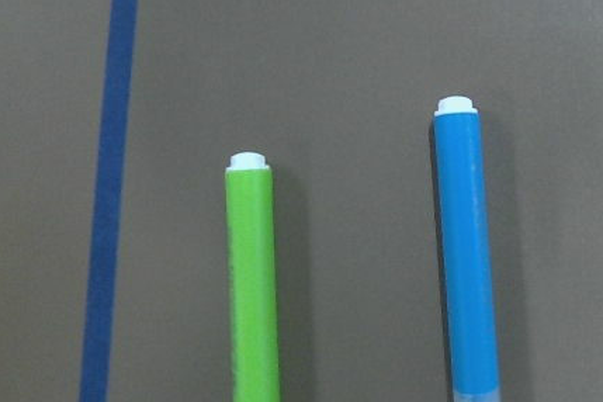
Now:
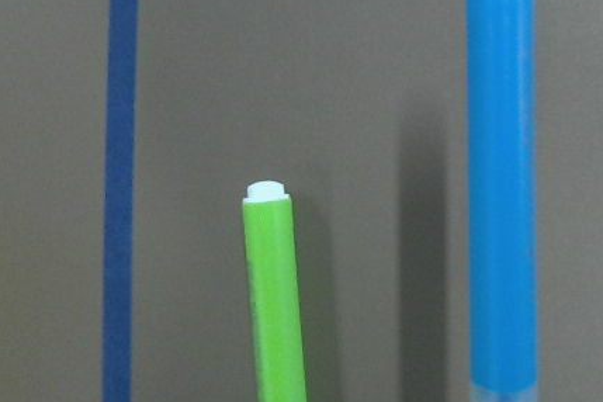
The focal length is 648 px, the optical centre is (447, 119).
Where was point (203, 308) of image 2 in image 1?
[185, 277]
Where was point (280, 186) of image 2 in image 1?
[261, 157]
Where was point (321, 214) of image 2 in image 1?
[299, 189]
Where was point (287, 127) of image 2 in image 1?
[271, 107]
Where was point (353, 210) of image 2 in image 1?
[330, 185]
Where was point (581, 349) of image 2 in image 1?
[543, 322]
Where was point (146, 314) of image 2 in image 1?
[132, 282]
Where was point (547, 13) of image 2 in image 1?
[515, 5]
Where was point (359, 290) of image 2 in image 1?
[333, 262]
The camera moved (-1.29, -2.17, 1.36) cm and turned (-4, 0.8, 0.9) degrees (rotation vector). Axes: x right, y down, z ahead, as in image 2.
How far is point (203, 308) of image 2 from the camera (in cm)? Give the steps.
Same point in image 1: (185, 277)
Lens distortion: small
With the camera's turn undone = (185, 277) rotated by (4, -0.8, -0.9) degrees = (180, 235)
Parallax in y = 235 - 308 = -73 px
Pixels from centre = 235 - 119 = 116 px
Depth = (focal length * move down - pixels from centre * move ahead) / parallax = (648 * (-2.17) - 116 * 1.36) / (-73) = (-1406.16 - 157.76) / (-73) = -1563.92 / (-73) = 21.4 cm
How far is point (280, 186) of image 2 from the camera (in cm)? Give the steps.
Same point in image 1: (261, 157)
Lens distortion: small
With the camera's turn undone = (261, 157) rotated by (4, -0.8, -0.9) degrees = (252, 115)
Parallax in y = 115 - 186 = -71 px
Pixels from centre = 115 - 119 = -4 px
Depth = (focal length * move down - pixels from centre * move ahead) / parallax = (648 * (-2.17) - (-4) * 1.36) / (-71) = (-1406.16 - (-5.44)) / (-71) = -1400.72 / (-71) = 19.7 cm
